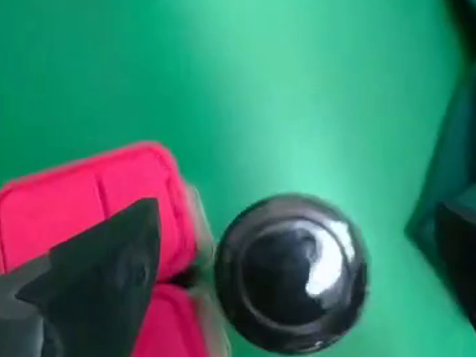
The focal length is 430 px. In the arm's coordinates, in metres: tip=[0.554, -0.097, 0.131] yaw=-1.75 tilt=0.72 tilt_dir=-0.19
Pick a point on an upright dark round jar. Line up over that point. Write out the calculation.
Upright dark round jar: pixel (291, 272)
Spot straight below the gripper: (297, 227)
Gap right in the image ≈ -0.002 m
Gap up in the image ≈ -0.013 m
Image right, in the arm's axes = (cos(yaw), sin(yaw)) = (cos(-1.75), sin(-1.75)) = (-0.178, -0.984)
Image up, in the arm's axes = (-sin(yaw), cos(yaw)) = (0.984, -0.178)
Move = gap right × image right + gap up × image up = -0.002 × (-0.178, -0.984) + (-0.013) × (0.984, -0.178) = (-0.012, 0.004) m
Goal = tip + move = (0.554, -0.097) + (-0.012, 0.004) = (0.542, -0.093) m
Distance to move = √((-0.012)² + 0.004²) = 0.013 m
Lined up before the move (within 0.02 m)? 0.013 < 0.02, so yes
